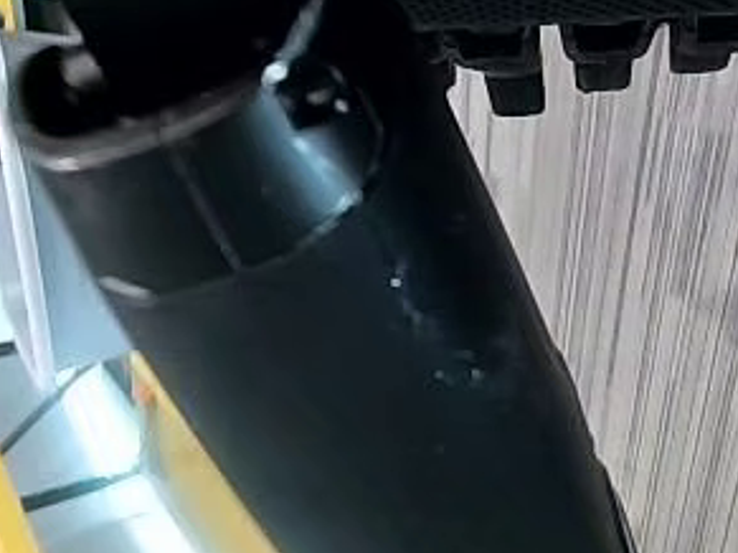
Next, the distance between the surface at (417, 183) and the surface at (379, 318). 1.1 cm
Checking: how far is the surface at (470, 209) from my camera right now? 6.6 cm
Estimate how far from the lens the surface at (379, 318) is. 6.3 cm
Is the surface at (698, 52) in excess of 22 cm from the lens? no
